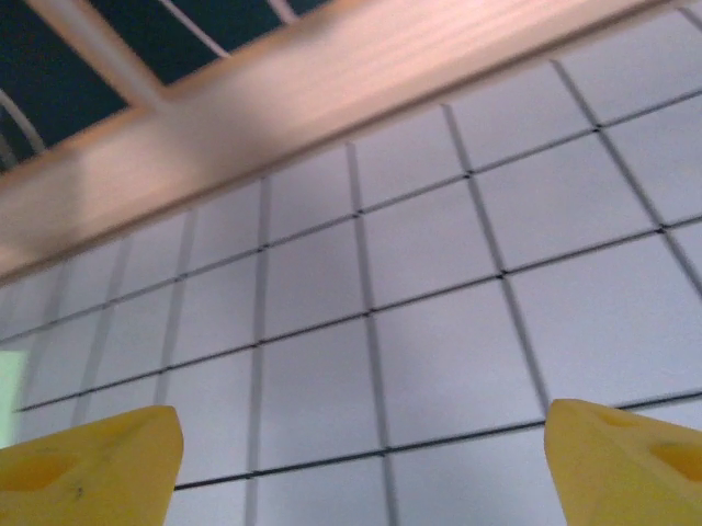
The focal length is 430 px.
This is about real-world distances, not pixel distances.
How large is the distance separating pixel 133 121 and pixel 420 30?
0.303 meters

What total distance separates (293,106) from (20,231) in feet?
1.339

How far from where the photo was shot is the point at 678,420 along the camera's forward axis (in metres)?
0.219

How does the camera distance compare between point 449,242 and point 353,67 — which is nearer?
point 449,242

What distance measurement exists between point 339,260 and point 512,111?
7.80 inches

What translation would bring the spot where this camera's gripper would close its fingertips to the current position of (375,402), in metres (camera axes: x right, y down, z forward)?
(0.015, 0.056, 0.198)

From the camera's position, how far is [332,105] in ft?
1.469

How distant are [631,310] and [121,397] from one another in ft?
1.346

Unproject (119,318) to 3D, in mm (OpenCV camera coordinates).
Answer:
(-244, 53, 453)

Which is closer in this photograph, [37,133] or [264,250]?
[264,250]

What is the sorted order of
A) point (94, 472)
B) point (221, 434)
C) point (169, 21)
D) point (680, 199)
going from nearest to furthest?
point (94, 472) → point (680, 199) → point (221, 434) → point (169, 21)

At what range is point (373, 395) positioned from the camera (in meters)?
0.294

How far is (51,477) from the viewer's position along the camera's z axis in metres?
0.073

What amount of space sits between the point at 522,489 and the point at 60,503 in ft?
0.767

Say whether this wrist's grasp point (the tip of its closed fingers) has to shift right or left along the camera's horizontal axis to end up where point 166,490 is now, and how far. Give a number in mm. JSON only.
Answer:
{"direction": "left", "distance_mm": 40}

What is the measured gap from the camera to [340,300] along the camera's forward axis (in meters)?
0.345

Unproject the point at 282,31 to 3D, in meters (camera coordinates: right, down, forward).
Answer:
(-0.062, -0.214, 0.389)

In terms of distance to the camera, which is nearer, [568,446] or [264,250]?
[568,446]

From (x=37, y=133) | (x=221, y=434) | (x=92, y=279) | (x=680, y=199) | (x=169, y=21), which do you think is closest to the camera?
(x=680, y=199)

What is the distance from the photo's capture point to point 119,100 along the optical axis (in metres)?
0.431

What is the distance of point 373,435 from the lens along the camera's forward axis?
0.916ft

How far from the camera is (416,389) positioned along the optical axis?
28.4 cm

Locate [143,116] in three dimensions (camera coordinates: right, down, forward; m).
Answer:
(-0.215, -0.156, 0.445)

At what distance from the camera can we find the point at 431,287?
318 millimetres

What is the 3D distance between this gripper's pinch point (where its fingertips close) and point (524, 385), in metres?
0.197

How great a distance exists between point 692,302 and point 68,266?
25.01 inches

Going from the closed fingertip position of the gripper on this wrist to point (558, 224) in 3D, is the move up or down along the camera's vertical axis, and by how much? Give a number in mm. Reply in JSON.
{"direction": "up", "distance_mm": 65}
